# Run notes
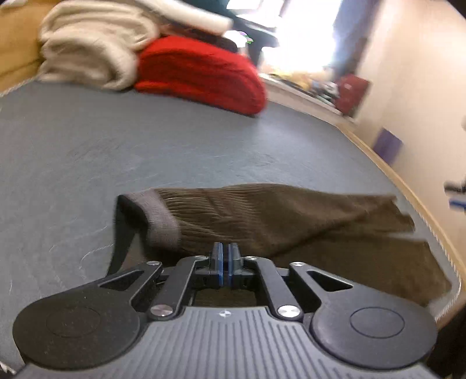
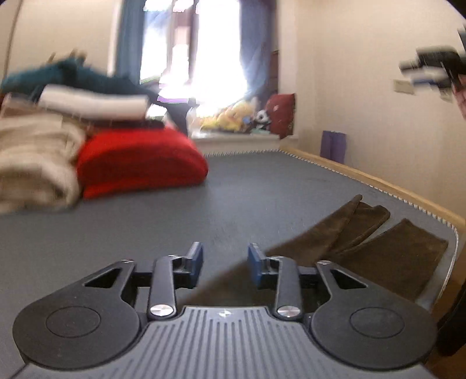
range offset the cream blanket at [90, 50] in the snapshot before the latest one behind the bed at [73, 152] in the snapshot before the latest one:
23cm
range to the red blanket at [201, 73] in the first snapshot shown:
79cm
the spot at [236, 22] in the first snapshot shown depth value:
84cm
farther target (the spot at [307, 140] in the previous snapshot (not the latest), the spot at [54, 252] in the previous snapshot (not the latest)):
The spot at [307, 140] in the previous snapshot (not the latest)
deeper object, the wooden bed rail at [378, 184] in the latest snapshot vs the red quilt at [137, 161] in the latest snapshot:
The wooden bed rail
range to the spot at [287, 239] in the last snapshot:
62cm
